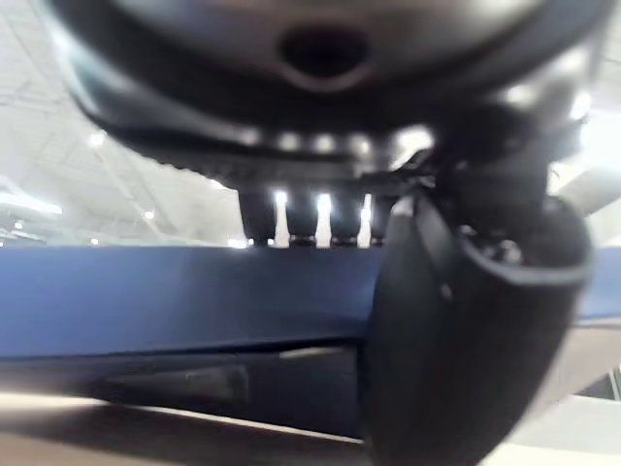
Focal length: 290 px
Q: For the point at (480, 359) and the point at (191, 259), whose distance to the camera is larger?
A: the point at (191, 259)
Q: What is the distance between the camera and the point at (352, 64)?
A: around 37 mm
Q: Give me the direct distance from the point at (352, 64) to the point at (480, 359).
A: around 44 mm
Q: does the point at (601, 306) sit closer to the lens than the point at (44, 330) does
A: no
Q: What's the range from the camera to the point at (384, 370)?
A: around 54 mm
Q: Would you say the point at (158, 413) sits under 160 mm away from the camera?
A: yes
